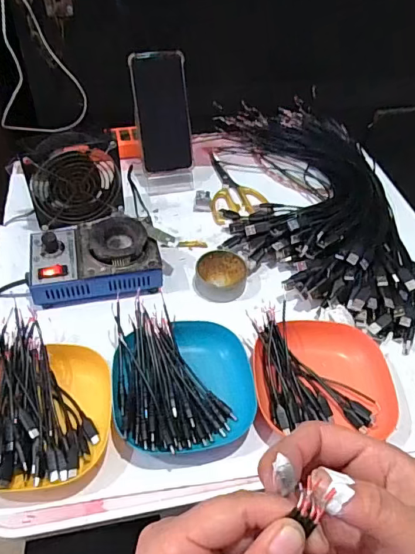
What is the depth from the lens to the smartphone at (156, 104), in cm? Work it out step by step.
Edge pixels: (154, 50), (167, 172)
True size across the line of sight ≈ 18.0 cm
Size in the image = √((167 − 154)² + (172 − 50)²) = 123 px
Focal length ≈ 450 px
Depth = focal length × true size / size in the image = 450 × 18.0 / 123 = 65.9 cm
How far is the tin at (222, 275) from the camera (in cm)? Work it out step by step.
Edge pixels: (195, 273), (249, 273)
True size across the line of sight ≈ 6.7 cm
Size in the image = 249 − 195 = 54 px
Depth = focal length × true size / size in the image = 450 × 6.7 / 54 = 55.8 cm
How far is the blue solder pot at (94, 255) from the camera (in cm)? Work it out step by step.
Edge pixels: (25, 274), (160, 254)
True size across the line of sight ≈ 16.4 cm
Size in the image = √((160 − 25)² + (274 − 254)²) = 136 px
Depth = focal length × true size / size in the image = 450 × 16.4 / 136 = 54.3 cm
